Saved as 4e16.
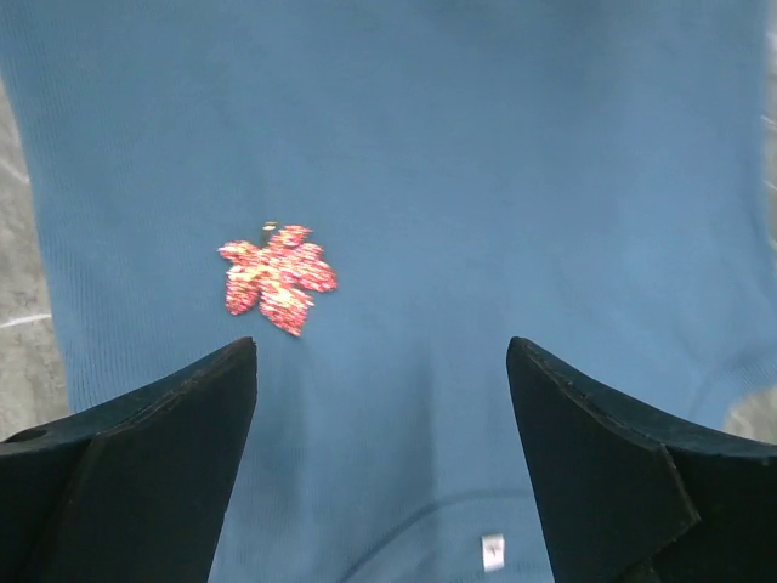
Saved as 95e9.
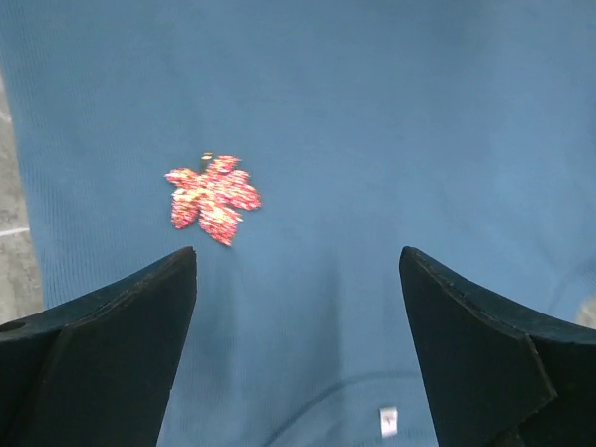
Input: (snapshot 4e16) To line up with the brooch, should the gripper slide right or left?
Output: left
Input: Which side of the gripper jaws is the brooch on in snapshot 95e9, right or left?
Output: left
